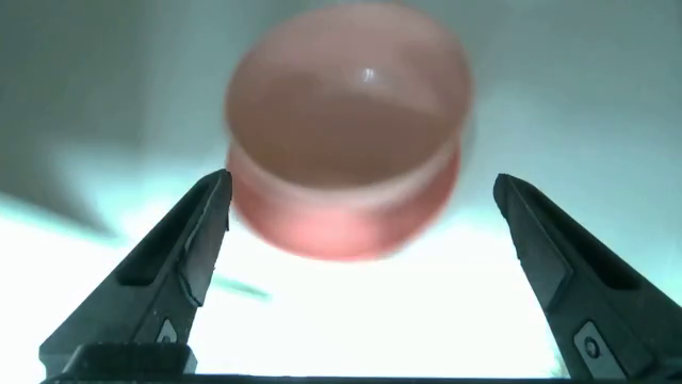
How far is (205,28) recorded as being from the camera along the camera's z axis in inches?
13.38

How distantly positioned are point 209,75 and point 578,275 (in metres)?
0.327

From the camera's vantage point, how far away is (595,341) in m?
0.078

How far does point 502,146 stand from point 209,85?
0.258m

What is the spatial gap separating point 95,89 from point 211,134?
124mm

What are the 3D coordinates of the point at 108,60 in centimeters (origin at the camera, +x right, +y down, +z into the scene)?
(-22.0, -12.6, 32.9)

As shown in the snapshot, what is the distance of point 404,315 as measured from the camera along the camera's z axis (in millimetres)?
230

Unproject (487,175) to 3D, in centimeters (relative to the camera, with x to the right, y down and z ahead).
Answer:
(10.9, -1.3, 26.0)

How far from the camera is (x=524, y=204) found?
10.9cm

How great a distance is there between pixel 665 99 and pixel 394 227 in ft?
0.766

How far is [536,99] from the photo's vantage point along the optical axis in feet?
0.927

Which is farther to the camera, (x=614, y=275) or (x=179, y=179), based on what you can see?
(x=179, y=179)

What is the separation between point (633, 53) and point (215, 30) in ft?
1.212

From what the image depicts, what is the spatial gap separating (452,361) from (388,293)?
0.182 feet

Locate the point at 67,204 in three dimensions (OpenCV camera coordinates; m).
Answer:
(-0.222, 0.009, 0.284)

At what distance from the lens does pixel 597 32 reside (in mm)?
303

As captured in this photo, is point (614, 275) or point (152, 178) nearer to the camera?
point (614, 275)

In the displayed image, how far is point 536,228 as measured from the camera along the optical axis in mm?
102

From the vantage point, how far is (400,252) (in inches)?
9.72

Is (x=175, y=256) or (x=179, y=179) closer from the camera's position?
(x=175, y=256)

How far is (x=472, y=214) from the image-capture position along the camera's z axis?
0.250 m
